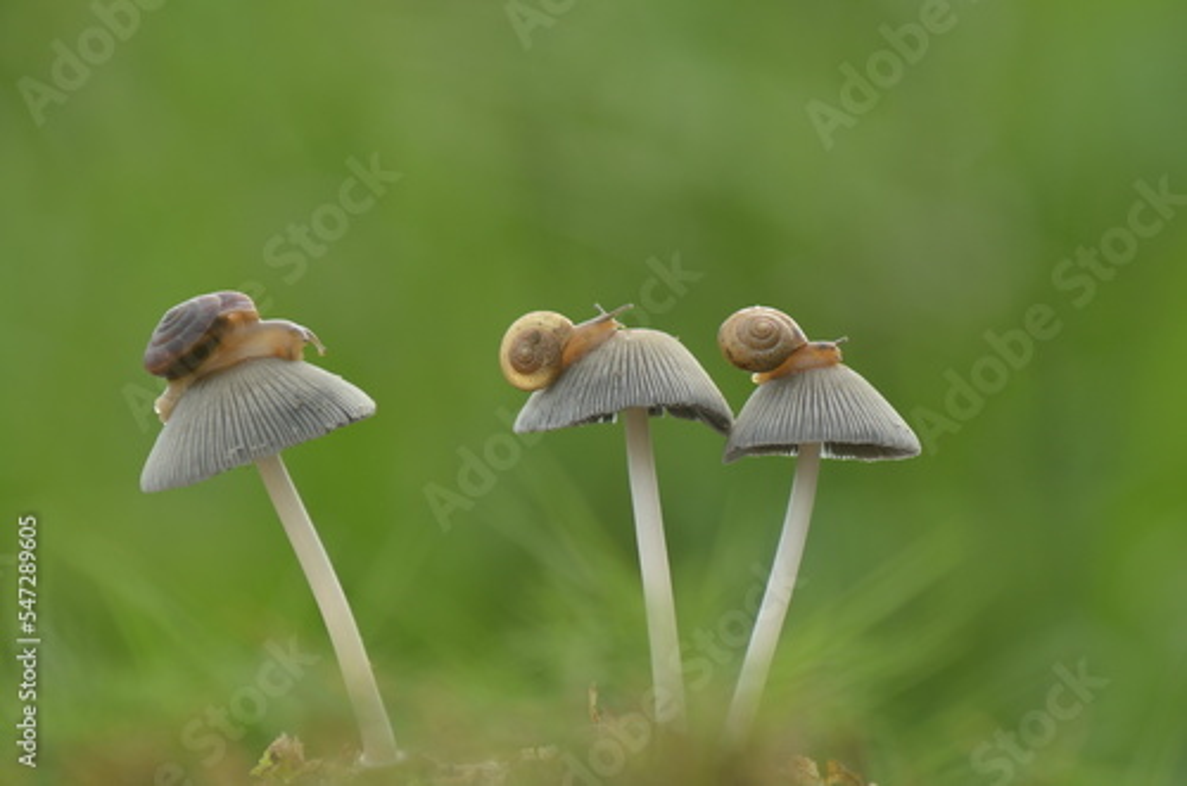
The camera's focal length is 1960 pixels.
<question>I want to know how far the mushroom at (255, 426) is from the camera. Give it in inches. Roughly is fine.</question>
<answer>Approximately 7 inches</answer>
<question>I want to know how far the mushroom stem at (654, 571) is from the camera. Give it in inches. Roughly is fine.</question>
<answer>Approximately 7 inches</answer>
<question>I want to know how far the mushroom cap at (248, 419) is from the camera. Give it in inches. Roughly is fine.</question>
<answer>Approximately 7 inches</answer>
